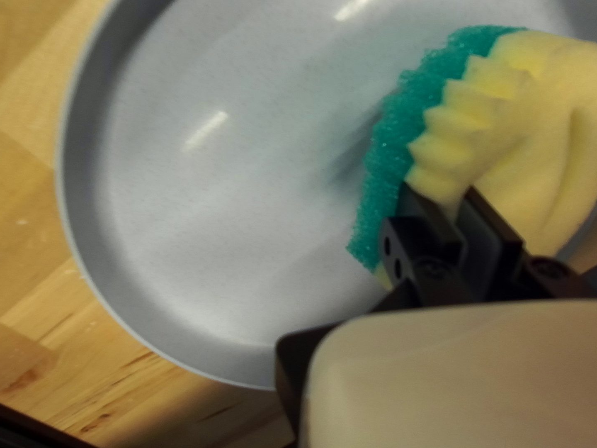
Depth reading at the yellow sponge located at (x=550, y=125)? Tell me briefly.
Roughly 14.5 cm from the viewpoint.
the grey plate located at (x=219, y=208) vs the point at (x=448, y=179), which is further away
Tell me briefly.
The grey plate located at (x=219, y=208) is the more distant one.
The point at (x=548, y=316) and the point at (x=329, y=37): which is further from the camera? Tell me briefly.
The farther one is the point at (x=329, y=37).
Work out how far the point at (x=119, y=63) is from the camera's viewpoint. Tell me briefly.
Roughly 15.8 cm.
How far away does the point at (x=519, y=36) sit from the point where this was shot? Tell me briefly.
It's roughly 13.7 cm from the lens.
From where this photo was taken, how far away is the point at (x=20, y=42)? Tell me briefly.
It's roughly 15.5 cm from the lens.
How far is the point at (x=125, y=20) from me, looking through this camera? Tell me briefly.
The depth is 14.4 cm.
